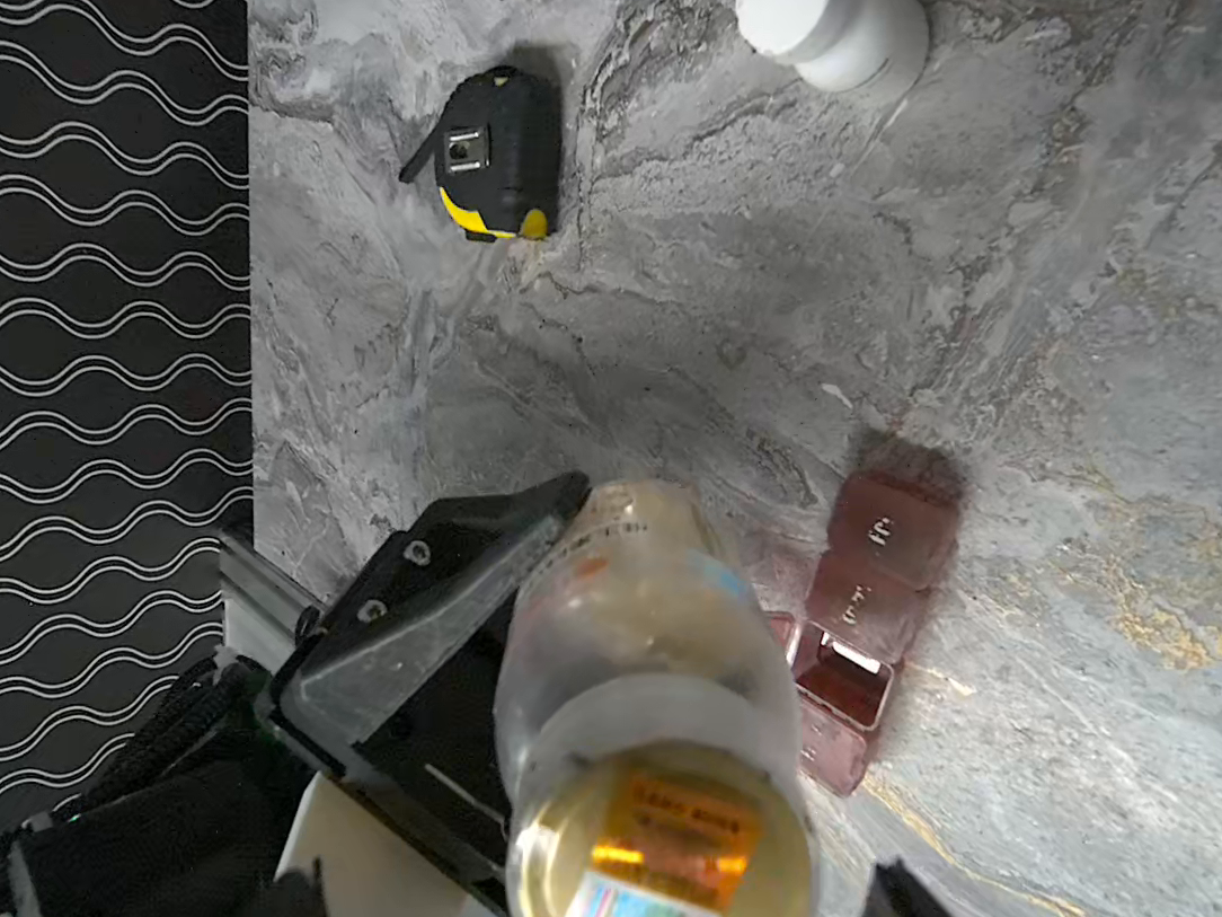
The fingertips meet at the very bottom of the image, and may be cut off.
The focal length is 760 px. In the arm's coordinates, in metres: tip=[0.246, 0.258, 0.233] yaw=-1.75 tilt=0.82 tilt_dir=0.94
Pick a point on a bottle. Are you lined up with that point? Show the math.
Bottle: pixel (657, 875)
Spot straight below the gripper: (586, 915)
Error right in the picture: about 0.010 m
Error up in the picture: about 0.008 m
Picture right, in the arm's axes = (cos(yaw), sin(yaw)) = (cos(-1.75), sin(-1.75)) = (-0.178, -0.984)
Picture up, in the arm's axes = (-sin(yaw), cos(yaw)) = (0.984, -0.178)
Move = error right * picture right + error up * picture up = 0.010 * (-0.178, -0.984) + 0.008 * (0.984, -0.178) = (0.006, -0.011) m
Target = tip + move = (0.246, 0.258) + (0.006, -0.011) = (0.252, 0.247) m
Distance to move = sqrt(0.006^2 + (-0.011)^2) = 0.013 m
Lined up (within 0.02 m)? 0.013 < 0.02, so yes
